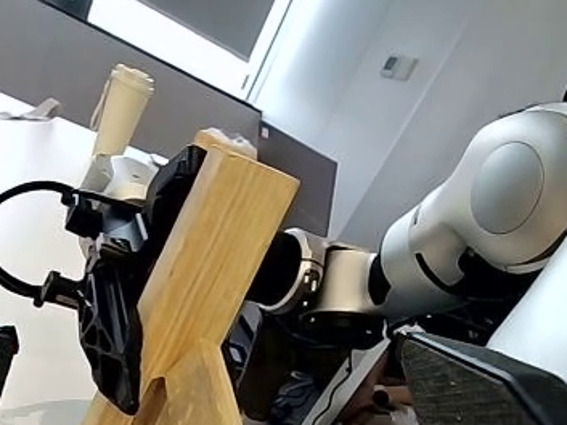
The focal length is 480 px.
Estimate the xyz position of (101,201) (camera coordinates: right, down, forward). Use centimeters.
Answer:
(-9.7, -0.6, 25.5)

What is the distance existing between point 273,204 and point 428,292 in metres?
0.17

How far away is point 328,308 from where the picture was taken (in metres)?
0.35

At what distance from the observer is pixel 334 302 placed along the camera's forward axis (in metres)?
0.36

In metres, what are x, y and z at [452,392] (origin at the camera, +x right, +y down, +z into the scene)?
(0.028, 0.030, 0.082)

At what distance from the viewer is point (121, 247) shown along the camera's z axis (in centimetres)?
20.5

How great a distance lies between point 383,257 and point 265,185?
0.603ft

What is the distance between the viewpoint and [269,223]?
0.620 ft

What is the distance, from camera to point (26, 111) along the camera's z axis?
3.459ft

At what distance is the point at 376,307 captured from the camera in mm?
354

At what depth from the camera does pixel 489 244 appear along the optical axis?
10.68 inches

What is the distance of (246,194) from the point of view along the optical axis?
7.22 inches

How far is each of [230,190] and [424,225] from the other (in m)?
0.17

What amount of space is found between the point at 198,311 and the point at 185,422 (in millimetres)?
41

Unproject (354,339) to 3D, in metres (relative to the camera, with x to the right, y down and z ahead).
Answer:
(0.054, 0.096, 0.368)

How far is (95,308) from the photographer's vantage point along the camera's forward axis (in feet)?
0.57

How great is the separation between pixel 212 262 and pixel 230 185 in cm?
2.9
